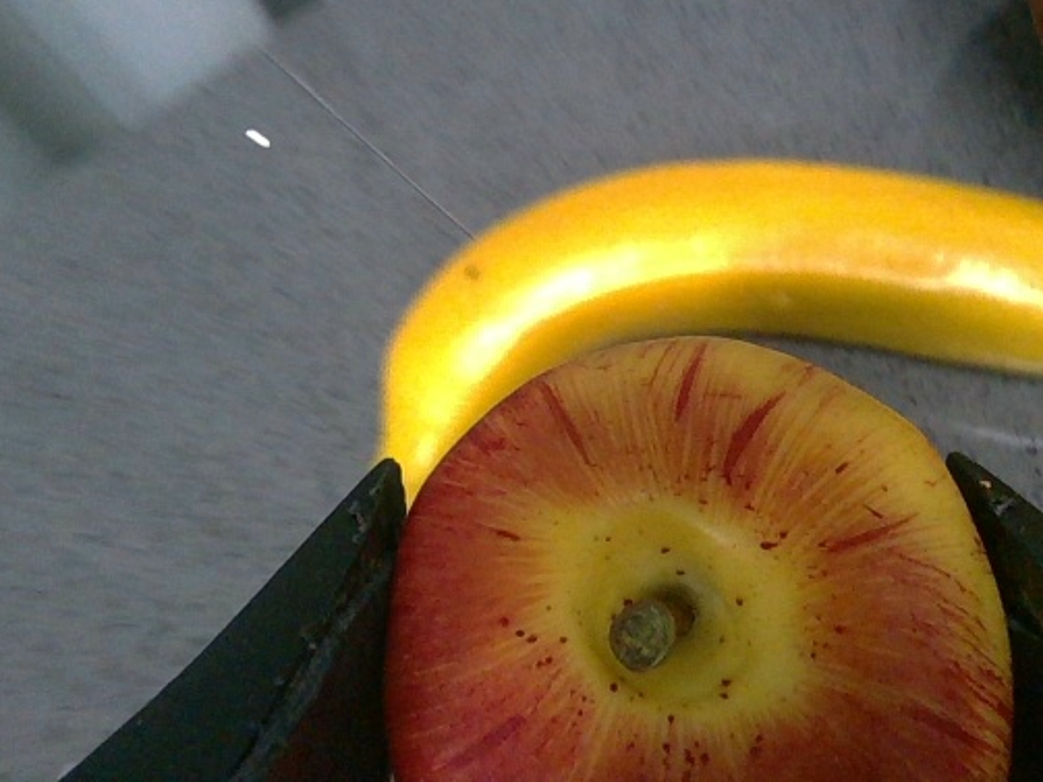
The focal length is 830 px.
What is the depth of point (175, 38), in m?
0.324
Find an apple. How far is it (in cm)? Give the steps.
Pixel: (691, 563)
Endpoints: (397, 560), (985, 560)
Apparent size = 985 - 397 = 588 px
True size ~ 5.5 cm
Distance = focal length * true size / apparent size = 830 * 5.5 / 588 = 7.8 cm
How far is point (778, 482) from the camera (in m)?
0.077
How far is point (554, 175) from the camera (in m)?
0.275
